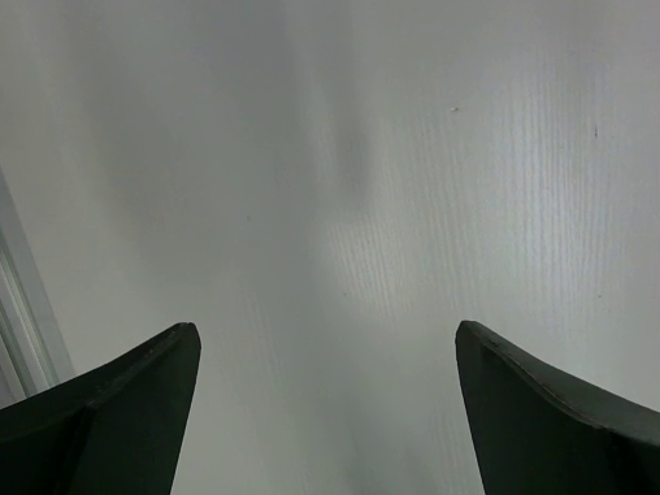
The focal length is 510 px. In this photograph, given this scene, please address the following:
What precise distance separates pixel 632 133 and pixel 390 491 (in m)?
0.286

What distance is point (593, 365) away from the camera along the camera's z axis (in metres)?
0.343

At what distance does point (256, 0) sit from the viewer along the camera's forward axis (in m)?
0.277

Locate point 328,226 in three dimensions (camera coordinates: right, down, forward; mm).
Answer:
(-1, -12, 309)

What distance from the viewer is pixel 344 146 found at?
11.73 inches

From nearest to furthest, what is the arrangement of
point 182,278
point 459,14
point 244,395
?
point 459,14, point 182,278, point 244,395

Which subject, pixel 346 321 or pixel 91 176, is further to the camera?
pixel 346 321

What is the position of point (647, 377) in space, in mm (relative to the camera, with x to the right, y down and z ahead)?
(220, 90, 348)

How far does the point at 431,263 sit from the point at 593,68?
144mm

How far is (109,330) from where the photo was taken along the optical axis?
1.049ft

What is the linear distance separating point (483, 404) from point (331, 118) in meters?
0.209

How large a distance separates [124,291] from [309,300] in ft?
0.382

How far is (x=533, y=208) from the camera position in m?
0.313

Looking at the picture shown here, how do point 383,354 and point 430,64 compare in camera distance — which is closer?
point 430,64

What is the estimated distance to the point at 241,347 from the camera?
32.7 centimetres

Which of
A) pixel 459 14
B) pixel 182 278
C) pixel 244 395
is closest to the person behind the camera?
pixel 459 14

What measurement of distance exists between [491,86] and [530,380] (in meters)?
0.236

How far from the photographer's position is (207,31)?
0.279 meters

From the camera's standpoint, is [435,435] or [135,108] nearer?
[135,108]

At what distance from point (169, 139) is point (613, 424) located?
271mm

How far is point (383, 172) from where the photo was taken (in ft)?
0.994

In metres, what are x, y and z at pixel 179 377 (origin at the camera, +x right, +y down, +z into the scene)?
(-0.039, 0.034, 0.129)

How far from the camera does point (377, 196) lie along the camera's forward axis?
306 mm
